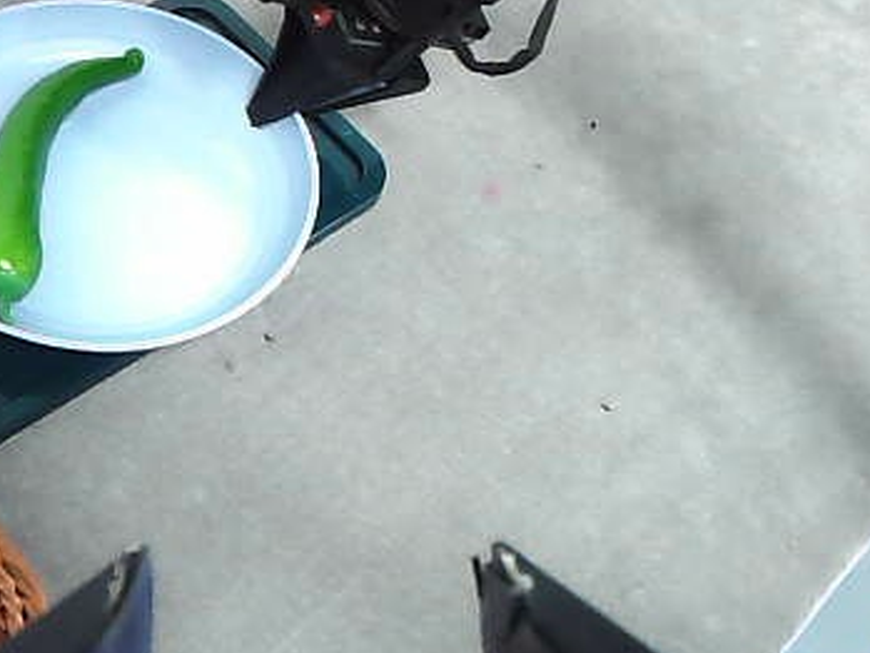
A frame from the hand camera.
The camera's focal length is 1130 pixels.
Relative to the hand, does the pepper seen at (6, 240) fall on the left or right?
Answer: left
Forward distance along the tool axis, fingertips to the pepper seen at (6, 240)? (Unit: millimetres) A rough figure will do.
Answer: 350mm
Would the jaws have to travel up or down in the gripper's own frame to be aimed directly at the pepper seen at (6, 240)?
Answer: down
